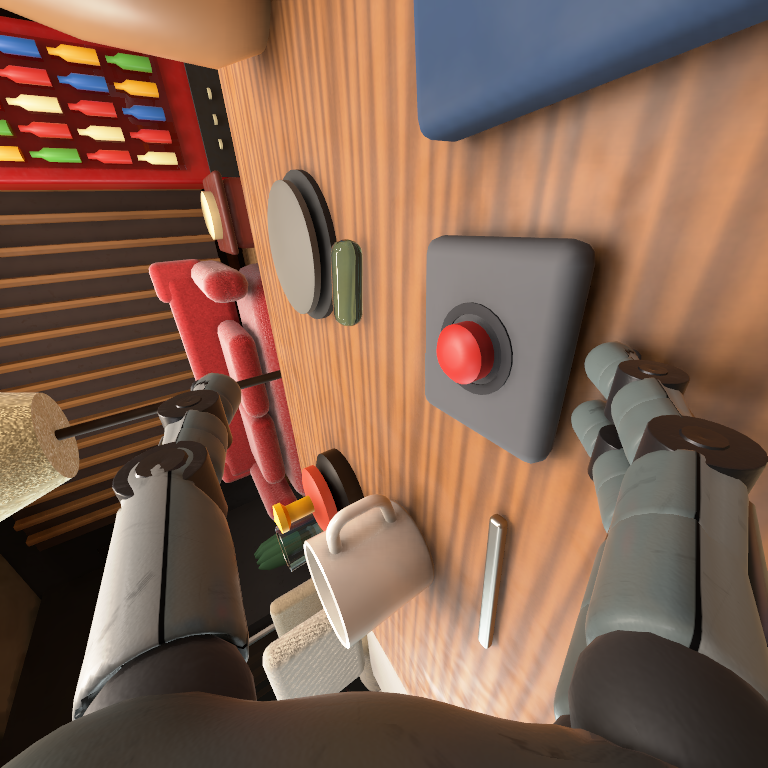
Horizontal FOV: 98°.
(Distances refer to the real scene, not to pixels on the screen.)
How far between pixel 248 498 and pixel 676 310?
6.07 metres

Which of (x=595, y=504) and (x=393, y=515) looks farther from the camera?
(x=393, y=515)

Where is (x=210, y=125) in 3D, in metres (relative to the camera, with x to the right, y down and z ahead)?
(-1.212, -1.805, 2.314)

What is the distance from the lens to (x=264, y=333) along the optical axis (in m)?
2.33

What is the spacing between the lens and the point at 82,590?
4.20m

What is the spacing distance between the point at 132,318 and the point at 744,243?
4057 millimetres

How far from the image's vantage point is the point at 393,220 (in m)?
0.21

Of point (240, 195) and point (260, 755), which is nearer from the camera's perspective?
point (260, 755)

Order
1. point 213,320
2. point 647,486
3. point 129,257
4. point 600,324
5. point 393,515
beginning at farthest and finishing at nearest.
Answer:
point 129,257, point 213,320, point 393,515, point 600,324, point 647,486

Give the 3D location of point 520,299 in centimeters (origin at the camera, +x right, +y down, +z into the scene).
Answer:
(5.2, -3.2, 12.7)

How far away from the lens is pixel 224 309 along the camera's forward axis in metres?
2.74

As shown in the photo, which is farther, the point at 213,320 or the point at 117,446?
the point at 117,446

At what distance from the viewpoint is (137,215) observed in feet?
9.70

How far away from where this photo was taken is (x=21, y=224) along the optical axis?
2.67m

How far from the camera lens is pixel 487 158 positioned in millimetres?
141

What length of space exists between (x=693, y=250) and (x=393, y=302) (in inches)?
6.32

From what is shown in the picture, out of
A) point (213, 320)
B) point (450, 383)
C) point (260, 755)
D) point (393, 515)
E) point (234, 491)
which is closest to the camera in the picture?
point (260, 755)

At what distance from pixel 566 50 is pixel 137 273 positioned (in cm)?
394.6

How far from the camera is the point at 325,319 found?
0.35 metres

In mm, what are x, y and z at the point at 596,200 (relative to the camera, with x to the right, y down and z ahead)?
(72, -62, 112)

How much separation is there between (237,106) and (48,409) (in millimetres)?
1769

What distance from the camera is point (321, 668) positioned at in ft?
6.49

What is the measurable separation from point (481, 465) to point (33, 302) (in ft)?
13.62
